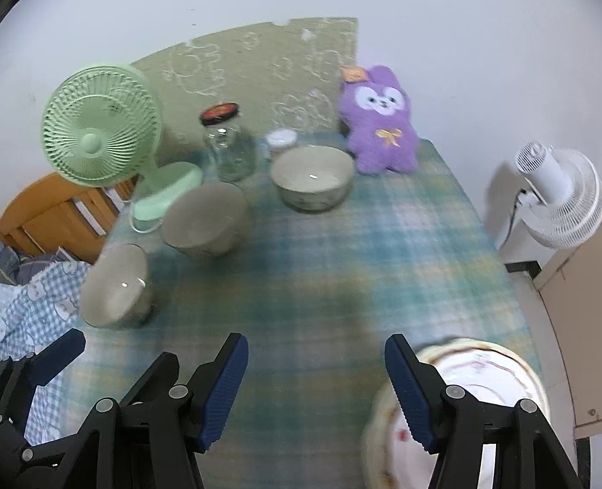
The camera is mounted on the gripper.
1. which is deeper the surface at (390, 63) or the surface at (259, 341)
surface at (390, 63)
2. Range to the surface at (487, 388), in metres? Digits only.
0.194
3. The surface at (156, 219) to the surface at (163, 325), how far, in metres? Digits only.
0.232
4. what is distance of the surface at (156, 219) to the camera
In metres, please. Digits only.
0.461
